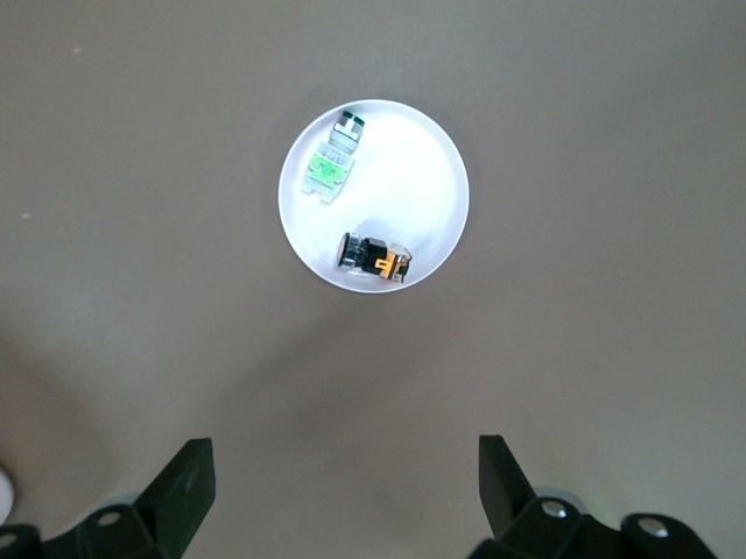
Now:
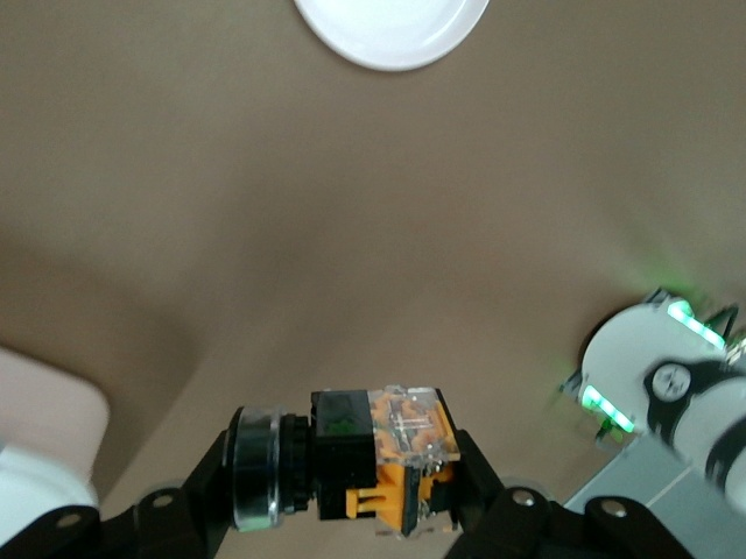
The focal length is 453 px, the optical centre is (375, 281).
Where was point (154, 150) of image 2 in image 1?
[136, 300]
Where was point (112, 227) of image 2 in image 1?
[80, 349]
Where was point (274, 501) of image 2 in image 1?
moved
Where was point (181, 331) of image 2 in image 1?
[105, 454]
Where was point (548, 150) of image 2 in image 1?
[490, 393]
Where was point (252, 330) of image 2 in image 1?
hidden
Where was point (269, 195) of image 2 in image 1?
[221, 361]
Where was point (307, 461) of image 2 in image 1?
moved
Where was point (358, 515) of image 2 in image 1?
moved
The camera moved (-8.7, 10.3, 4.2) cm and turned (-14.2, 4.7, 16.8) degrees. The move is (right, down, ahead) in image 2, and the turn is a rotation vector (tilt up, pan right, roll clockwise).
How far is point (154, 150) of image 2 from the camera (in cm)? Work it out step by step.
Same point in image 1: (136, 300)
Lens distortion: small
Without the rotation = (136, 300) rotated by (14.2, -4.7, -16.8) degrees = (86, 265)
Shift in y = 265 − 150 = 115 px
Pixels from centre = 265 − 281 = -16 px
Depth = (focal length × move down − pixels from centre × move ahead) ÷ shift = (453 × 10.3 − (-16) × 4.2) ÷ 115 = (4665.9 − (-67.2)) ÷ 115 = 4733.1 ÷ 115 = 41.2 cm
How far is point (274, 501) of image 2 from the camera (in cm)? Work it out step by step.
Same point in image 1: it moved, so can't triangulate
Depth by eye ≈ 12.2 cm
